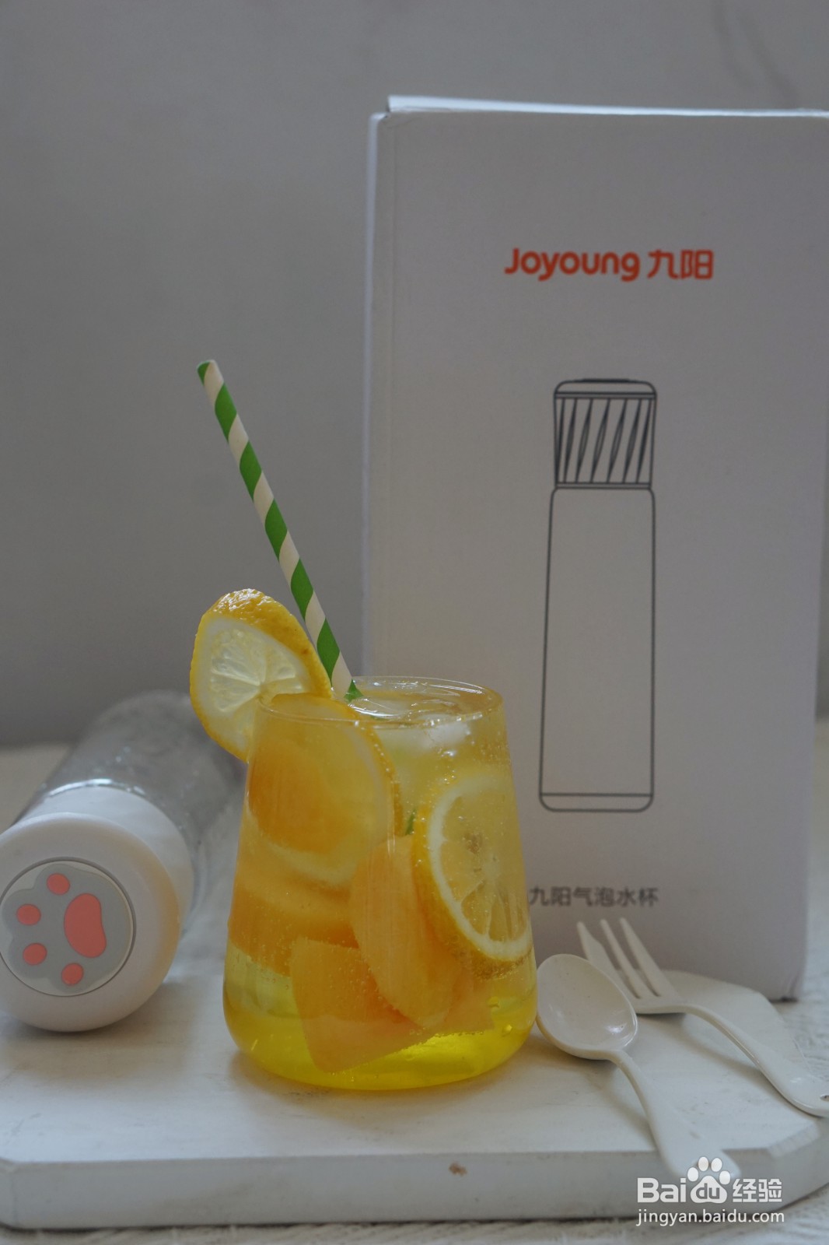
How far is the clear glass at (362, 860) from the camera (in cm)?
76.4
